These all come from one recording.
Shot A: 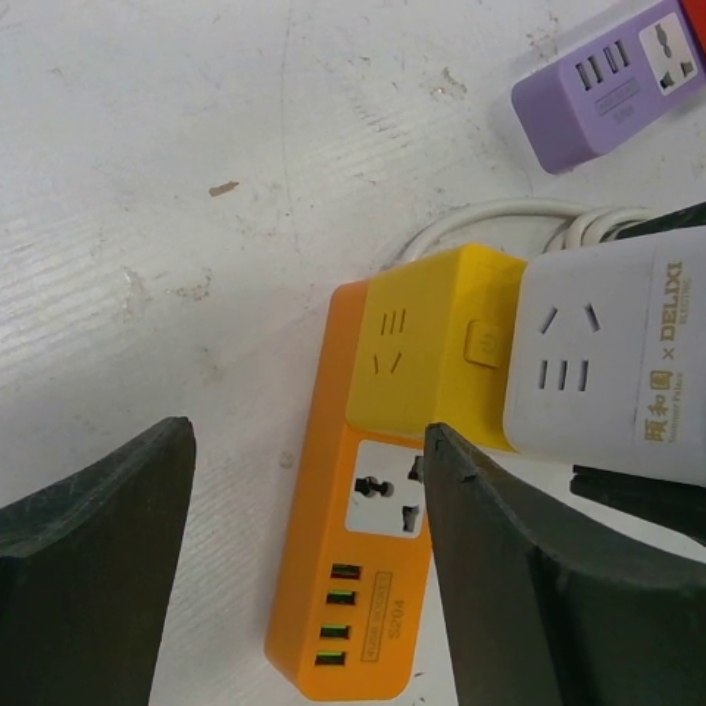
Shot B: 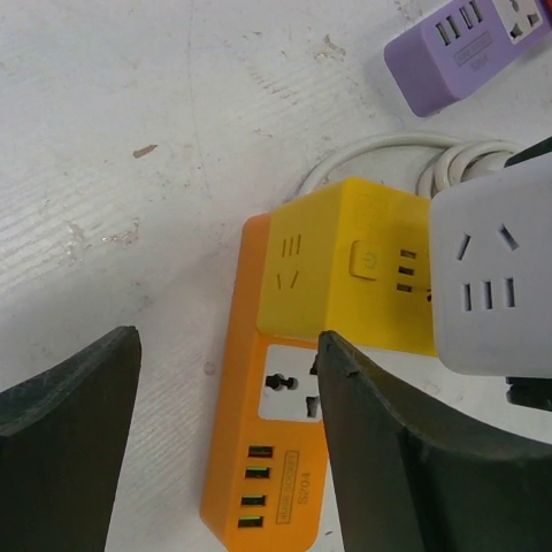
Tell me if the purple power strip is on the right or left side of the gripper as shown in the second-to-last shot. right
